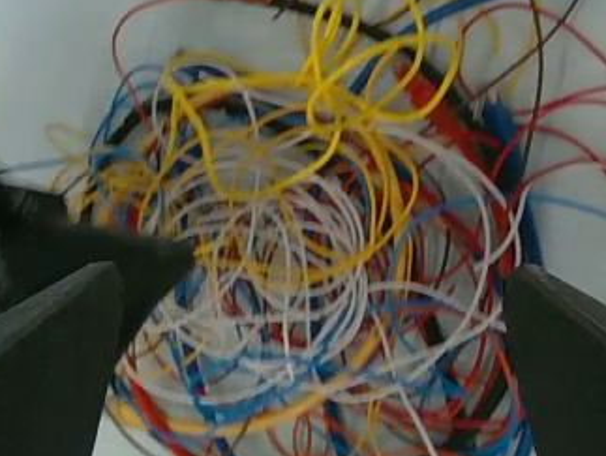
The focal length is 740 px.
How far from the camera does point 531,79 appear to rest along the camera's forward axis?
32.7 centimetres

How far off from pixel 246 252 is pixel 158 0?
15.9 cm

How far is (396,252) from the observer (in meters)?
0.330

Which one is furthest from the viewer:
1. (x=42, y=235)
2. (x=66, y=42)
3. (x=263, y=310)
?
(x=66, y=42)

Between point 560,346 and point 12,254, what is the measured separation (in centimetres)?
15.9

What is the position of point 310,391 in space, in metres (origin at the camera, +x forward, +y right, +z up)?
(0.349, 0.004, -0.076)

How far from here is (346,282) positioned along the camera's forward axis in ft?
1.100

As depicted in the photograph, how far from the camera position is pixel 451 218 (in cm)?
33.0

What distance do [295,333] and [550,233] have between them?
126 millimetres

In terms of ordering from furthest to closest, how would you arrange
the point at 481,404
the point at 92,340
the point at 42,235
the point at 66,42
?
the point at 66,42 > the point at 481,404 > the point at 42,235 > the point at 92,340

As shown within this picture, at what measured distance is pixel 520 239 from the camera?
12.60 inches

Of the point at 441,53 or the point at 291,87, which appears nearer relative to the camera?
the point at 441,53

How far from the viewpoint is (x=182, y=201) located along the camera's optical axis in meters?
0.381

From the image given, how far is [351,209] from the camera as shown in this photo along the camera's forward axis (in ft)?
1.102

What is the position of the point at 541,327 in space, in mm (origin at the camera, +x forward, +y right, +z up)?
(126, 41, -17)

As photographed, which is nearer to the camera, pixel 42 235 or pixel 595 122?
pixel 42 235

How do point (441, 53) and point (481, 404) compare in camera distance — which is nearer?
point (481, 404)

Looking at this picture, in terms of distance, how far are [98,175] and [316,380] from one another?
0.176 metres

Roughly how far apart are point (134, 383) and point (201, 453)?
0.049 meters

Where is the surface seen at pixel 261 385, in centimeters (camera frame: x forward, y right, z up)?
(35.2, -1.9, -7.4)

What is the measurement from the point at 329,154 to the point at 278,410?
122 mm

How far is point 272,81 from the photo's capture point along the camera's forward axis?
0.363 meters

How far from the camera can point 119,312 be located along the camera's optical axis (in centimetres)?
15.3
